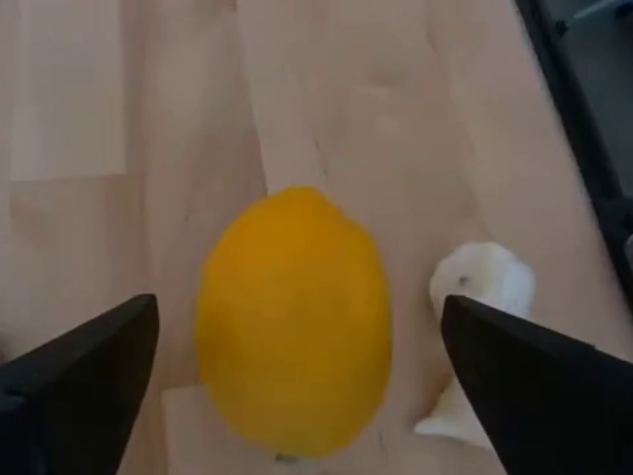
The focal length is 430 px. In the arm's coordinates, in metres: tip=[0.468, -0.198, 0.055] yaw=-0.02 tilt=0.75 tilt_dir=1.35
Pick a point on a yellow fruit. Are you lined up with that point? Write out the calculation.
Yellow fruit: at (295, 323)
Spot straight below the gripper: (307, 318)
Error right in the picture ≈ -0.004 m
Error up in the picture ≈ -0.003 m
Picture right, in the arm's axes = (cos(yaw), sin(yaw)) = (cos(-0.02), sin(-0.02)) = (1.000, -0.020)
Picture up, in the arm's axes = (-sin(yaw), cos(yaw)) = (0.020, 1.000)
Move = error right × picture right + error up × picture up = -0.004 × (1.000, -0.020) + (-0.003) × (0.020, 1.000) = (-0.004, -0.003) m
Goal = tip + move = (0.468, -0.198) + (-0.004, -0.003) = (0.464, -0.201) m
Length of the move = √((-0.004)² + (-0.003)²) = 0.005 m
Lined up (within 0.02 m)? 0.005 < 0.02, so yes
